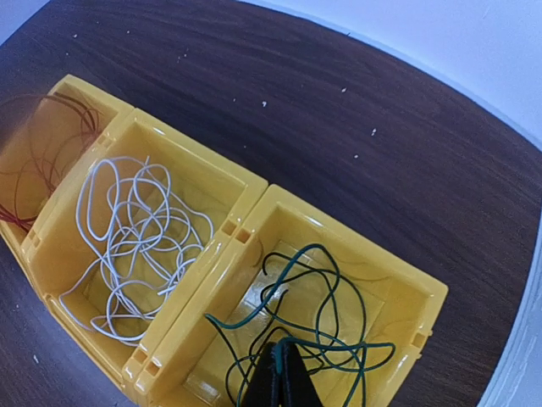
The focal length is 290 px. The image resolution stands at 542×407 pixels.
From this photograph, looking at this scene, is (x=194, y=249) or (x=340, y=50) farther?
(x=340, y=50)

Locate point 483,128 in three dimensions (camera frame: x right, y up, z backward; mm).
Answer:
(243, 85, -268)

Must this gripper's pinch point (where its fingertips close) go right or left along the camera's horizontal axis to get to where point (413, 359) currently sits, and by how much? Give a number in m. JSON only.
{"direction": "right", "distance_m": 0.071}

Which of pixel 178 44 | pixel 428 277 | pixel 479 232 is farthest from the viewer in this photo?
pixel 178 44

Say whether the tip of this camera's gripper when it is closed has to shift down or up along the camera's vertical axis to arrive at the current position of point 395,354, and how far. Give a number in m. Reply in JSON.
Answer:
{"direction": "down", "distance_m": 0.027}

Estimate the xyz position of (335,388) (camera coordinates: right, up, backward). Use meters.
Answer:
(0.046, -0.141, -0.183)

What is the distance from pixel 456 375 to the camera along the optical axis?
180 mm

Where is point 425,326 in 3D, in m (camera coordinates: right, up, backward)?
(0.081, -0.067, -0.130)

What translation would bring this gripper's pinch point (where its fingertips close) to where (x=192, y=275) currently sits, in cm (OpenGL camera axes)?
(-4.5, 1.5, -5.2)

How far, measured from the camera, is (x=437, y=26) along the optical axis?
261 mm

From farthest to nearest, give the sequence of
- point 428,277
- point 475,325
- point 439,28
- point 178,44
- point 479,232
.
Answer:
point 178,44
point 439,28
point 479,232
point 475,325
point 428,277

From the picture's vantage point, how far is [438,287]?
13.7cm

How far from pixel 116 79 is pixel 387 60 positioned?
1.129 ft

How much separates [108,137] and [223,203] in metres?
0.106

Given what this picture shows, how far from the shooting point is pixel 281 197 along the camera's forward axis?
0.158 m

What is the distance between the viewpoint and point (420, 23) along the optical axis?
272 mm

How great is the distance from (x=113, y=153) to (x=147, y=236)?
80mm

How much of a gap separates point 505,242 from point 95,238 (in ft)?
1.179

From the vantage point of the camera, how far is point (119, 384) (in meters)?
0.157

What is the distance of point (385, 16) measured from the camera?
0.293 metres

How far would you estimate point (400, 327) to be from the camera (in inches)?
5.78

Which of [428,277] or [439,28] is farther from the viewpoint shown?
[439,28]

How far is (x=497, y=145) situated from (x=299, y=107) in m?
0.235

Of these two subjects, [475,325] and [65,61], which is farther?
[65,61]

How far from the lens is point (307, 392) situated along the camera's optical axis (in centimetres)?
6.2

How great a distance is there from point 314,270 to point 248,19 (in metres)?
0.337

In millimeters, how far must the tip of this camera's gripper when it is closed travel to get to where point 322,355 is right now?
123
